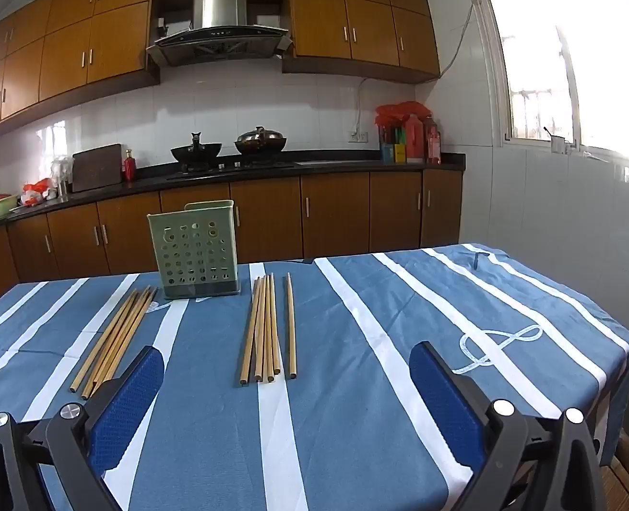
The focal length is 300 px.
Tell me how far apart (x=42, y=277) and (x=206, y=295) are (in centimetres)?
163.2

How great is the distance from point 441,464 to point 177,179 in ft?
5.083

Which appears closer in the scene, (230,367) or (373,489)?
(373,489)

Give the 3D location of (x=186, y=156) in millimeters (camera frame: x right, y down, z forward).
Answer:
(-696, -554, 1468)

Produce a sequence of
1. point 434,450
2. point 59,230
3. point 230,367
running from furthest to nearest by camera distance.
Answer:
point 59,230
point 230,367
point 434,450

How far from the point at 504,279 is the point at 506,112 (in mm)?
1557

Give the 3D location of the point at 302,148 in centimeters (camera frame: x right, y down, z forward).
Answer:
(-7.8, -74.4, 198.1)

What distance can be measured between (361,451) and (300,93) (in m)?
2.110

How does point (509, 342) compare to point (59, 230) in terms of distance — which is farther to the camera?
point (59, 230)

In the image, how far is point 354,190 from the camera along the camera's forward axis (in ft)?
5.253

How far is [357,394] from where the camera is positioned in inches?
9.70

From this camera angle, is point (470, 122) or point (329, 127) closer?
point (470, 122)

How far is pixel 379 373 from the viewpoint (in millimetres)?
272

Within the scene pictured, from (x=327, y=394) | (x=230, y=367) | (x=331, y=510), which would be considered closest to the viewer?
(x=331, y=510)

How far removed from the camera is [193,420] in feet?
0.687

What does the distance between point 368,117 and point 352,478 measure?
225.7 cm

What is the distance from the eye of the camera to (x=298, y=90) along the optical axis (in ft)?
6.060

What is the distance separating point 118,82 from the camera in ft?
4.238

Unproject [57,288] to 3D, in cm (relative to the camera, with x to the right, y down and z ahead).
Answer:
(-52.6, 6.5, 43.6)

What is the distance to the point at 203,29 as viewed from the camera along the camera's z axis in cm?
117.6

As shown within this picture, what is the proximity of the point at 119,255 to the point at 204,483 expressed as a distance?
153.0 cm

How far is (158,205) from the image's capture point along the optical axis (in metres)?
1.326

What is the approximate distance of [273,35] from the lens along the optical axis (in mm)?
1331
